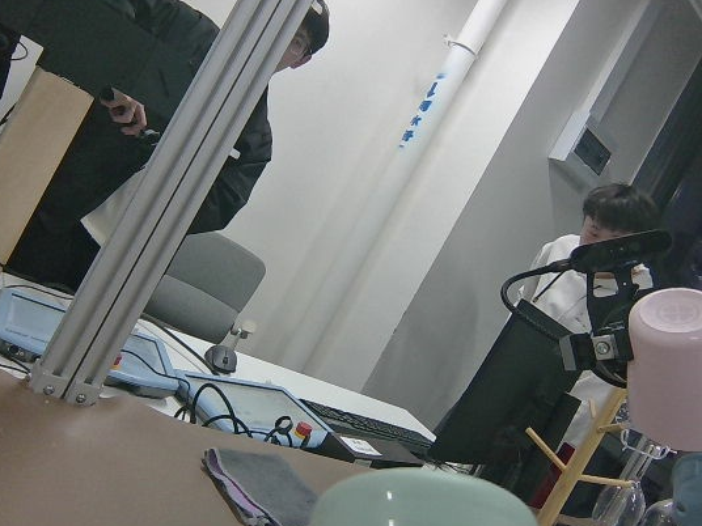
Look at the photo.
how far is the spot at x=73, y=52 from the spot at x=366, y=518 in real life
1.174m.

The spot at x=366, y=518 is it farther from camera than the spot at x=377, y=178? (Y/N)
N.

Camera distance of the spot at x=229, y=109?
0.633m.

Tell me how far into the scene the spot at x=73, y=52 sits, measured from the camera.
1.105m.

